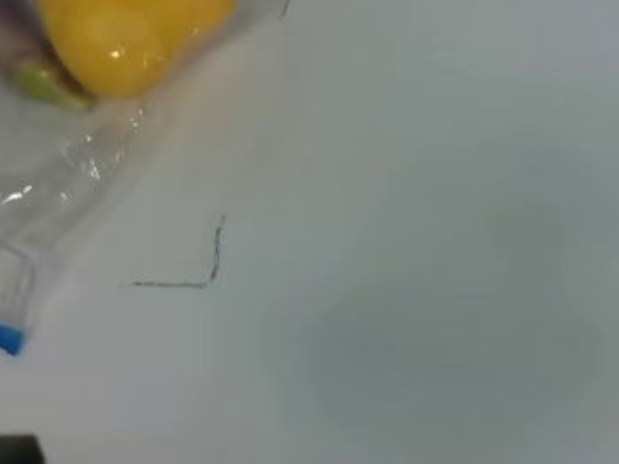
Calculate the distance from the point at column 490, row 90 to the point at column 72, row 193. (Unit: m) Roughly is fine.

approx 0.21 meters

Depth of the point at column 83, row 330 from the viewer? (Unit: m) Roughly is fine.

The camera is 0.47 meters from the point at column 83, row 330.

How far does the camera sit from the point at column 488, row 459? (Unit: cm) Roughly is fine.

Depth: 40 centimeters.

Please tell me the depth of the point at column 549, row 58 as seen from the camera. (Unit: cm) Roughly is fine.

55 centimeters, roughly.

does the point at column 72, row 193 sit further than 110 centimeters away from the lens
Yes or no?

no

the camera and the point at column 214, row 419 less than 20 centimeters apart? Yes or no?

no

